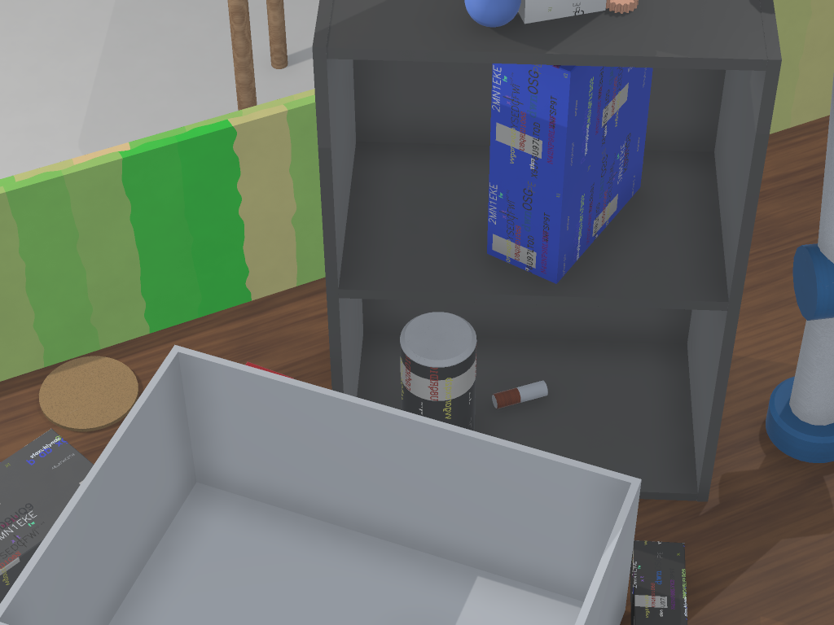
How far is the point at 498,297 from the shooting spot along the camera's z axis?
1.445 metres

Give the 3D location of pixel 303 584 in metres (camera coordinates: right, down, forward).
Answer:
(-0.096, 0.230, 1.544)

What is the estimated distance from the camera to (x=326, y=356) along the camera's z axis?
1.736 metres

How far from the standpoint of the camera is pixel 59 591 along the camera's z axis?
1.406 meters

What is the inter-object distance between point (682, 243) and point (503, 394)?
264mm

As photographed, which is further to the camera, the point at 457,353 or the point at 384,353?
the point at 384,353

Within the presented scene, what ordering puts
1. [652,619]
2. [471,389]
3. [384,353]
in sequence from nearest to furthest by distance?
[652,619] → [471,389] → [384,353]

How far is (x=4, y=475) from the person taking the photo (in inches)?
60.87

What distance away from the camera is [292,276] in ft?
6.349

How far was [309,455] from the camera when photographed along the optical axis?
153.5cm

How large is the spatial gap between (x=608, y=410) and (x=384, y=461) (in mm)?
266

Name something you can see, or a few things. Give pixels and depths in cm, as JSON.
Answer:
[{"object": "box", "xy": [561, 159], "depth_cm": 136.1}, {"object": "battery", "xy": [520, 395], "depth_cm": 167.0}]

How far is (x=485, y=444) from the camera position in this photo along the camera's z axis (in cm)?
143.9

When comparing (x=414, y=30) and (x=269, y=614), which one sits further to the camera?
(x=269, y=614)

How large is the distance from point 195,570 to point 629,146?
1.674 feet

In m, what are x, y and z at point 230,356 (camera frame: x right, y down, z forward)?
(-0.177, 0.041, 1.738)

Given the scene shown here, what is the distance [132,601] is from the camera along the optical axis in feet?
5.029

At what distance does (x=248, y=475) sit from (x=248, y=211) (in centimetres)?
35.6
